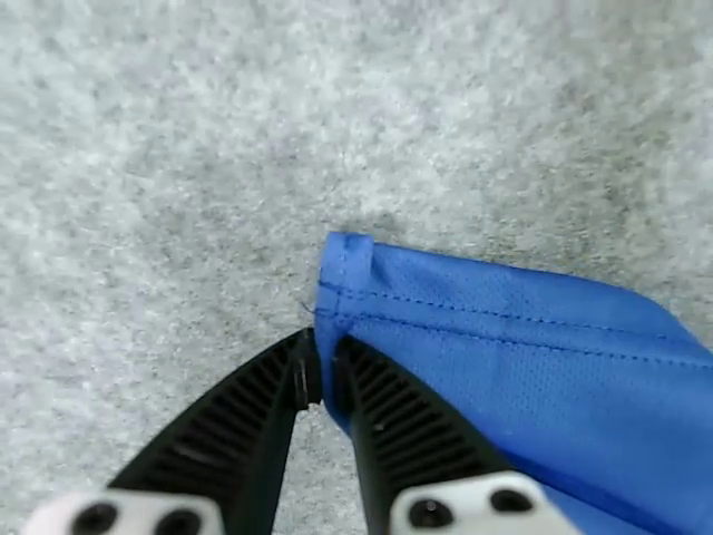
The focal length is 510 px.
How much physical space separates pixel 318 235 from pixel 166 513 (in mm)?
87

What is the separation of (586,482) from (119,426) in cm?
15.3

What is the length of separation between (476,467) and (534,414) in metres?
0.072

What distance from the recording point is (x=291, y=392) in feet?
0.384

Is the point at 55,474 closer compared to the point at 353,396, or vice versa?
the point at 353,396

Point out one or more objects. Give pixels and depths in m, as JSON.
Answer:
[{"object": "blue shirt", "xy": [501, 336], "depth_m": 0.145}]

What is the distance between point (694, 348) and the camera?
5.84 inches

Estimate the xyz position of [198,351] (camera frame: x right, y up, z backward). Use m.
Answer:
(-0.046, -0.028, -0.162)

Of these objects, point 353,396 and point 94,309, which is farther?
point 94,309

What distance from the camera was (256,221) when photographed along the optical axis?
144 mm

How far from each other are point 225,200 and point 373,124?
0.149 feet

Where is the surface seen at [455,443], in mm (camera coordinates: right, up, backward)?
(20, -32, -91)

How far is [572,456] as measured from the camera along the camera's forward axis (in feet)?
0.500

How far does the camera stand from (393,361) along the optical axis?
4.58 inches

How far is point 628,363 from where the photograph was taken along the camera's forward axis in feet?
0.485

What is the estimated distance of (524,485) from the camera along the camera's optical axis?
0.256 ft

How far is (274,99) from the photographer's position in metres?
0.130

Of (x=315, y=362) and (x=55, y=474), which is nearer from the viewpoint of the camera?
(x=315, y=362)
